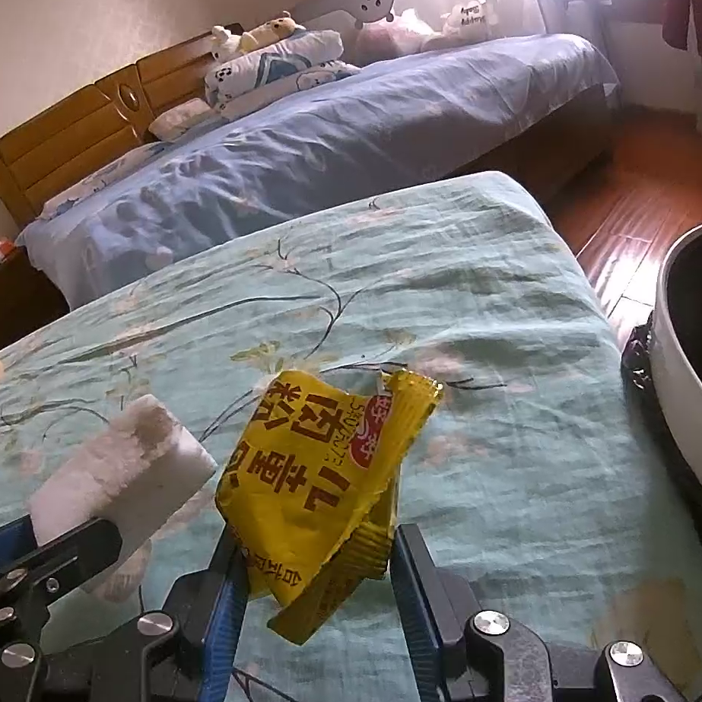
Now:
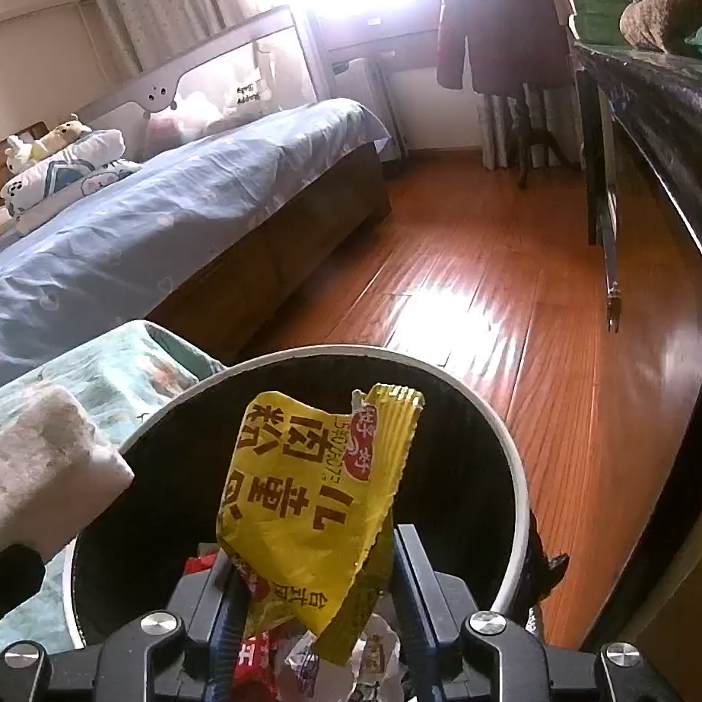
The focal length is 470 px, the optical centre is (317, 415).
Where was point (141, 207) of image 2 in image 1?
[407, 91]
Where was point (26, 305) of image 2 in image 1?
[289, 159]
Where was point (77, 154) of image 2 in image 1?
[293, 48]
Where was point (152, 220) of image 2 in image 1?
[420, 106]
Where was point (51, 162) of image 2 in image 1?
[264, 53]
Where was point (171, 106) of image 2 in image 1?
[386, 18]
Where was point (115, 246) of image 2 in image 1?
[385, 122]
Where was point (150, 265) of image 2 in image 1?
[417, 148]
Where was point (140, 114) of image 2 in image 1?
[351, 23]
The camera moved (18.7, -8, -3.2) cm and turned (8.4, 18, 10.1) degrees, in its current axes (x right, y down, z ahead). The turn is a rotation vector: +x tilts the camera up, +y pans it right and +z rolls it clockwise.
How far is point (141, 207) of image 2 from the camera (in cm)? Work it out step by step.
Same point in image 1: (407, 91)
Lens distortion: too large to triangulate
Depth ≈ 85.4 cm
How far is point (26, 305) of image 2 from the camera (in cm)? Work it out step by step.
Same point in image 1: (289, 159)
Lens distortion: too large to triangulate
Depth ≈ 66.5 cm
